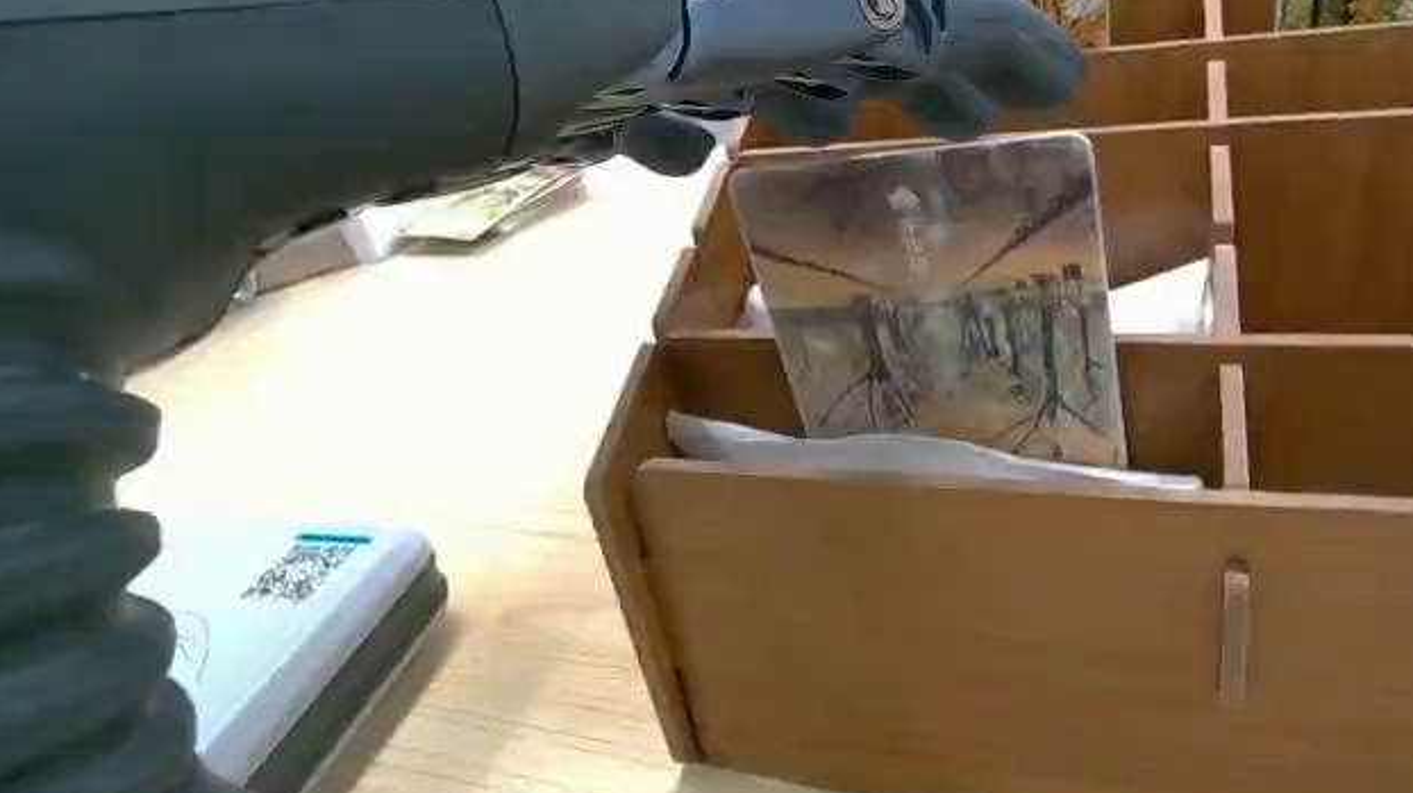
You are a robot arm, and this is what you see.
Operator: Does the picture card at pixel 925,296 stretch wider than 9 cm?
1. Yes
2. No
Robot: 2. No
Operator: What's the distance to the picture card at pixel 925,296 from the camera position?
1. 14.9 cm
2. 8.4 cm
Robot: 1. 14.9 cm
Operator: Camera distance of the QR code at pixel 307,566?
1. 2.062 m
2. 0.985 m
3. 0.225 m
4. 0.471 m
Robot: 3. 0.225 m
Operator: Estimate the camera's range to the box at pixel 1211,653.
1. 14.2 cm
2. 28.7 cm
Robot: 1. 14.2 cm
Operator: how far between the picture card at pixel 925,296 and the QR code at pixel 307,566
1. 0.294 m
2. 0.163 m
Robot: 2. 0.163 m
